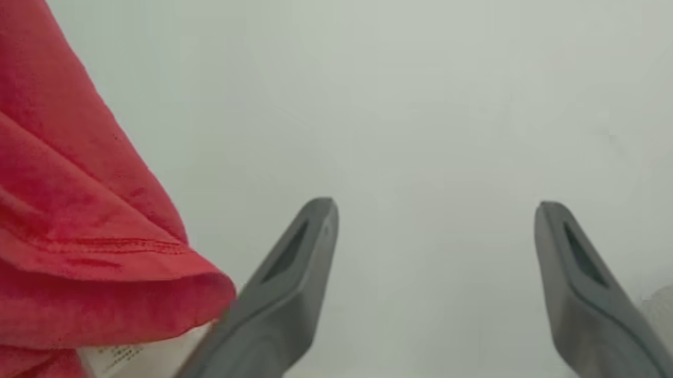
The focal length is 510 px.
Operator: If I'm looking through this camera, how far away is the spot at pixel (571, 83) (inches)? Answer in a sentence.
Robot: It's 20.1 in away.
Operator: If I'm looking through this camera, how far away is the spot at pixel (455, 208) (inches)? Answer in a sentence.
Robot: It's 24.0 in away.
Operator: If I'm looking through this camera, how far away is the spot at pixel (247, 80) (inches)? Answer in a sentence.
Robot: It's 25.2 in away.
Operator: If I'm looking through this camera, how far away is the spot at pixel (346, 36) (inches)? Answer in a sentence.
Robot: It's 22.8 in away.
